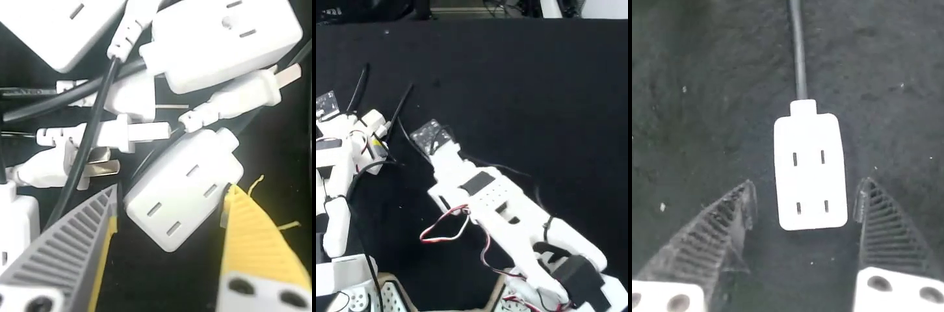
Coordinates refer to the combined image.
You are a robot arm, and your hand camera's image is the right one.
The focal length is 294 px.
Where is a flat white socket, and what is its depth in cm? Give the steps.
Position in the image: (810, 170)
Edges: (804, 100), (814, 228)
Apparent size = √((814 − 804)² + (228 − 100)²) = 128 px
Physical size ≈ 5.6 cm
Depth = focal length × physical size / apparent size = 294 × 5.6 / 128 = 12.9 cm
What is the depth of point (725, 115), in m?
0.142
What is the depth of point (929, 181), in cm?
14.2
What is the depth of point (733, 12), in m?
0.139
